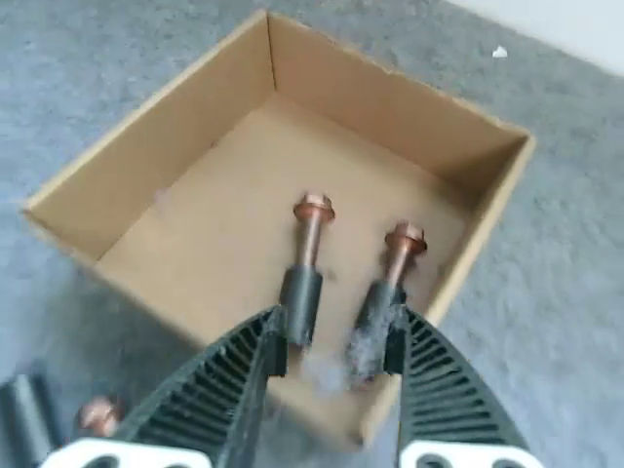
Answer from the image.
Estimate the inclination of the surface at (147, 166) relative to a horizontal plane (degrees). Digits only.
89
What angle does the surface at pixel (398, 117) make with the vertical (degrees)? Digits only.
3
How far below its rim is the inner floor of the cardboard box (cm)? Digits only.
4.8
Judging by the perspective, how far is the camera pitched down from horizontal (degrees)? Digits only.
61
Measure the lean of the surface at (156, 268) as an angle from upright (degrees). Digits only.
89
